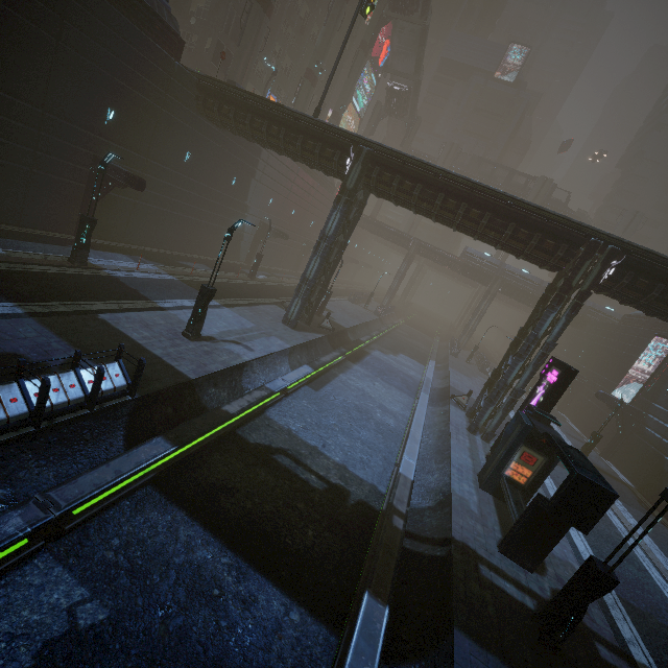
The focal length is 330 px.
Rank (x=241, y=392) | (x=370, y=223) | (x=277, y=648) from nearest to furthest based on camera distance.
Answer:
(x=277, y=648) < (x=241, y=392) < (x=370, y=223)

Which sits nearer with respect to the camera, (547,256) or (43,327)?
(43,327)

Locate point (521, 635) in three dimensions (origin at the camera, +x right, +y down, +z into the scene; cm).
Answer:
(459, 738, 819)

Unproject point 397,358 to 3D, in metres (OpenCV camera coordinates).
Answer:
(6.23, 2.42, 32.94)

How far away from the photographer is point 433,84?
74938 millimetres

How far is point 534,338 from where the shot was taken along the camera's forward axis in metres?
18.0

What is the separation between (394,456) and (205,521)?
933 centimetres

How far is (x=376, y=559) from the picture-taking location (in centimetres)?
877

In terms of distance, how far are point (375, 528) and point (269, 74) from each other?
51.4 m

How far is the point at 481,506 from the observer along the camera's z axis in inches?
502

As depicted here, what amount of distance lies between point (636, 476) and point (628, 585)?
1748 cm

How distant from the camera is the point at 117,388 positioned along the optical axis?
9383 mm

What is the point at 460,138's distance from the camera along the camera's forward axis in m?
67.9

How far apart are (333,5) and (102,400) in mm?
46723

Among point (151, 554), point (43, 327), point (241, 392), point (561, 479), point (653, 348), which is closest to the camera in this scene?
point (151, 554)

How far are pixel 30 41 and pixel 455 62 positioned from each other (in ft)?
272

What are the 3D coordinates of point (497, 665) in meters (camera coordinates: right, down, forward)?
(3.52, 7.14, 7.20)

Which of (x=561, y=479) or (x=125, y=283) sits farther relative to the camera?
(x=561, y=479)

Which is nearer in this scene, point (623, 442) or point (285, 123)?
point (285, 123)

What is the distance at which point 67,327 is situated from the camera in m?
11.5

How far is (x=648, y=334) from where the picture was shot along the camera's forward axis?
3238 cm

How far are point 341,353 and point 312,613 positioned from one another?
17.1 meters

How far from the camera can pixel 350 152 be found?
64.5 ft
